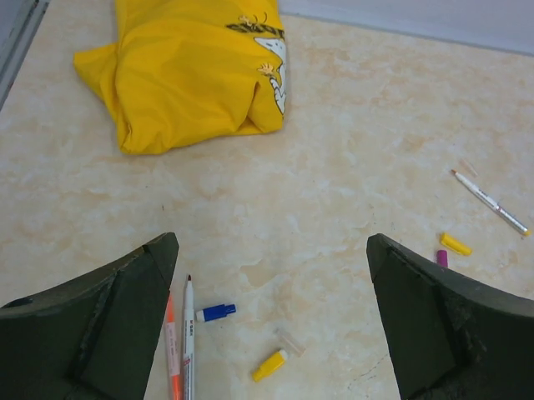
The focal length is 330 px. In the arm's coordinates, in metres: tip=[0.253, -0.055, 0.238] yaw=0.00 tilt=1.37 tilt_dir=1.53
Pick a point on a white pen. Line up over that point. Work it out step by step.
White pen: pixel (188, 333)
Spot straight below the gripper: (239, 317)
Error right in the picture ≈ -0.052 m
Error up in the picture ≈ -0.018 m
Picture right, in the arm's axes = (cos(yaw), sin(yaw)) = (cos(0.00), sin(0.00)) = (1.000, 0.000)
Picture up, in the arm's axes = (-sin(yaw), cos(yaw)) = (0.000, 1.000)
Move = error right × picture right + error up × picture up = -0.052 × (1.000, 0.000) + (-0.018) × (0.000, 1.000) = (-0.052, -0.018) m
Target = tip + move = (0.253, -0.055) + (-0.052, -0.018) = (0.201, -0.073) m
Length of the move = √((-0.052)² + (-0.018)²) = 0.055 m
Lined up to begin with (within 0.02 m)? 0.055 ≥ 0.02, so no
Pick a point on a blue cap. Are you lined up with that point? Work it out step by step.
Blue cap: pixel (215, 312)
Spot straight below the gripper: (239, 317)
Error right in the picture ≈ -0.026 m
Error up in the picture ≈ 0.002 m
Picture right, in the arm's axes = (cos(yaw), sin(yaw)) = (cos(0.00), sin(0.00)) = (1.000, 0.000)
Picture up, in the arm's axes = (-sin(yaw), cos(yaw)) = (0.000, 1.000)
Move = error right × picture right + error up × picture up = -0.026 × (1.000, 0.000) + 0.002 × (0.000, 1.000) = (-0.026, 0.002) m
Target = tip + move = (0.253, -0.055) + (-0.026, 0.002) = (0.227, -0.053) m
Length of the move = √((-0.026)² + 0.002²) = 0.026 m
Lined up (within 0.02 m)? 0.026 ≥ 0.02, so no
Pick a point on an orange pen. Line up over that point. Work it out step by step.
Orange pen: pixel (171, 350)
Spot straight below the gripper: (239, 317)
Error right in the picture ≈ -0.066 m
Error up in the picture ≈ -0.034 m
Picture right, in the arm's axes = (cos(yaw), sin(yaw)) = (cos(0.00), sin(0.00)) = (1.000, 0.000)
Picture up, in the arm's axes = (-sin(yaw), cos(yaw)) = (0.000, 1.000)
Move = error right × picture right + error up × picture up = -0.066 × (1.000, 0.000) + (-0.034) × (0.000, 1.000) = (-0.066, -0.034) m
Target = tip + move = (0.253, -0.055) + (-0.066, -0.034) = (0.187, -0.089) m
Length of the move = √((-0.066)² + (-0.034)²) = 0.074 m
Lined up to begin with (within 0.02 m)? 0.074 ≥ 0.02, so no
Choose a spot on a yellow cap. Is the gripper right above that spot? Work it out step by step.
Yellow cap: pixel (269, 365)
Spot straight below the gripper: (239, 317)
Error right in the picture ≈ 0.031 m
Error up in the picture ≈ -0.046 m
Picture right, in the arm's axes = (cos(yaw), sin(yaw)) = (cos(0.00), sin(0.00)) = (1.000, 0.000)
Picture up, in the arm's axes = (-sin(yaw), cos(yaw)) = (0.000, 1.000)
Move = error right × picture right + error up × picture up = 0.031 × (1.000, 0.000) + (-0.046) × (0.000, 1.000) = (0.031, -0.046) m
Target = tip + move = (0.253, -0.055) + (0.031, -0.046) = (0.284, -0.101) m
Length of the move = √(0.031² + (-0.046)²) = 0.055 m
Lined up (within 0.02 m)? 0.055 ≥ 0.02, so no
